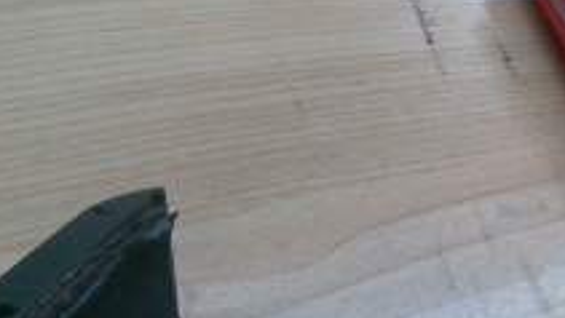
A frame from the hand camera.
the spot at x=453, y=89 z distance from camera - 158 mm
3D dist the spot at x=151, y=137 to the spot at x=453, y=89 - 81 mm
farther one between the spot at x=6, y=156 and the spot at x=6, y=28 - the spot at x=6, y=28
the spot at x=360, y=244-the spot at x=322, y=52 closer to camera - the spot at x=360, y=244
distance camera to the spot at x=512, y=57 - 165 mm
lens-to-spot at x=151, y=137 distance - 150 mm
